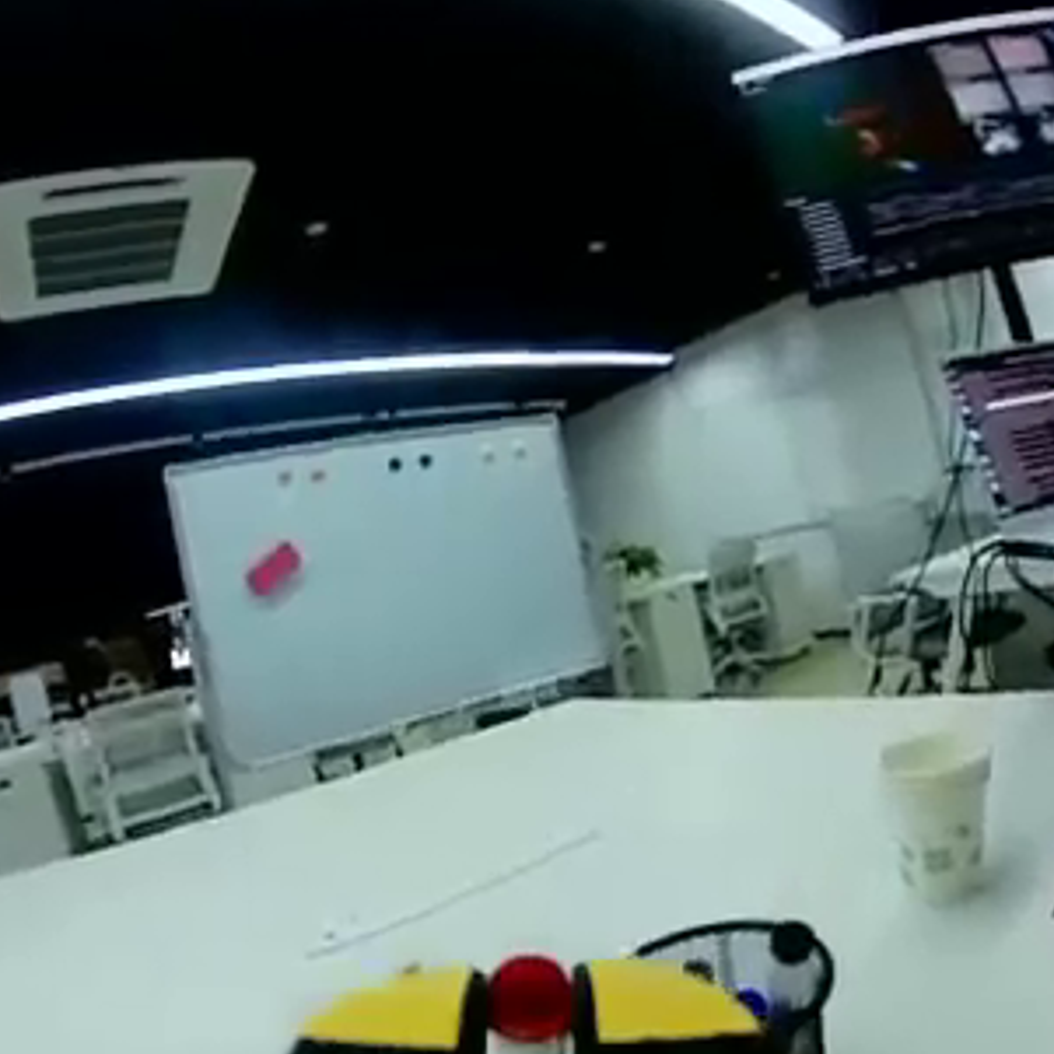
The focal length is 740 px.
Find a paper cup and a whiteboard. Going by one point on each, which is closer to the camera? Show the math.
Paper cup: at (957, 772), depth ~ 36.0 cm
Whiteboard: at (435, 597), depth ~ 152.3 cm
Comparison: 36.0 < 152.3
Closer to the camera: paper cup
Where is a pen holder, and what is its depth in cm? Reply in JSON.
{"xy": [747, 943], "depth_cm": 26.8}
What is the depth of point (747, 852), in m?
0.550
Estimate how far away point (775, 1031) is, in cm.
19.6
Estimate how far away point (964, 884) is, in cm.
37.2
